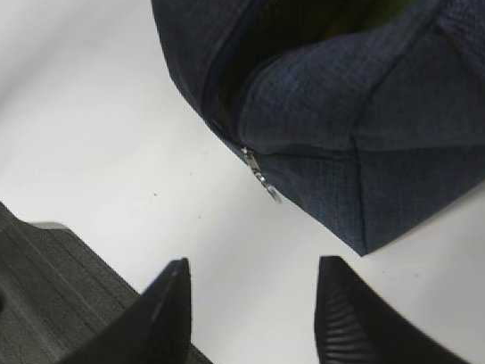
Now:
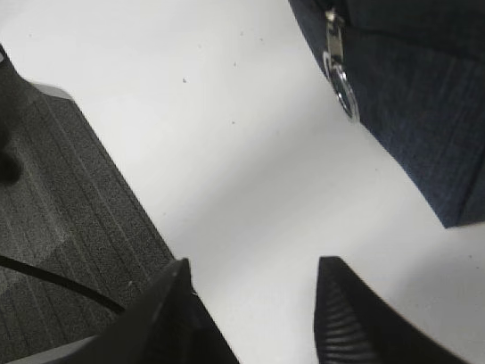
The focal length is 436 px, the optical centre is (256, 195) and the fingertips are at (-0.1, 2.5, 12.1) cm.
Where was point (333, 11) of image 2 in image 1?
[245, 148]
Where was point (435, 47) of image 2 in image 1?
[309, 156]
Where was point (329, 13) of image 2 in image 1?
[243, 149]
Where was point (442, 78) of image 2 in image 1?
[318, 171]
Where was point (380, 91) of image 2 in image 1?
[291, 181]
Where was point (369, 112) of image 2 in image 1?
[291, 193]
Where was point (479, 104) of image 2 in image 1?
[344, 181]
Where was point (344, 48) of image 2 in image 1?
[258, 164]
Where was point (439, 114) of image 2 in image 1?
[326, 190]
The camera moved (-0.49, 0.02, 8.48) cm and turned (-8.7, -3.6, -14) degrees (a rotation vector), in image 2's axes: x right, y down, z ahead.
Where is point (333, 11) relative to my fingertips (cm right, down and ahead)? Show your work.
Match in image 1: (245, 148)
Lens distortion: small
Without the rotation = (245, 148) rotated by (8.7, 3.6, 14) degrees = (293, 82)
Disparity in y = 82 - 11 = 71 px
Pixels from centre = 82 - 195 = -113 px
Depth = (focal length * move down - pixels from centre * move ahead) / disparity = (436 * 0.02 - (-113) * 8.48) / 71 = (8.72 - (-958.24)) / 71 = 966.96 / 71 = 13.6 cm
Right of the camera = (x - centre x) * depth / focal length = (333 - 256) * 13.6 / 436 = 2.4 cm
Down from the camera = (y - centre y) * depth / focal length = (11 - 195) * 13.6 / 436 = -5.7 cm
From the fingertips = (right, down, depth) - fingertips = (2.4, -5.7, 13.6) - (-0.1, 2.5, 12.1) = (2.5, -8.2, 1.5) cm
Is that point where the fingertips would close? no
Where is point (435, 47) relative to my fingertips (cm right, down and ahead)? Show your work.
Match in image 1: (309, 156)
Lens distortion: small
Without the rotation = (309, 156) rotated by (8.7, 3.6, 14) degrees = (355, 106)
Disparity in x = 355 - 435 = -80 px
Pixels from centre = 355 - 256 = 99 px
Depth = (focal length * move right - pixels from centre * move ahead) / disparity = (436 * (-0.49) - 99 * 8.48) / (-80) = (-213.64 - 839.52) / (-80) = -1053.16 / (-80) = 13.2 cm
Right of the camera = (x - centre x) * depth / focal length = (435 - 256) * 13.2 / 436 = 5.4 cm
Down from the camera = (y - centre y) * depth / focal length = (47 - 195) * 13.2 / 436 = -4.5 cm
From the fingertips = (right, down, depth) - fingertips = (5.4, -4.5, 13.2) - (-0.1, 2.5, 12.1) = (5.5, -7.0, 1.1) cm
Is that point where the fingertips would close? no
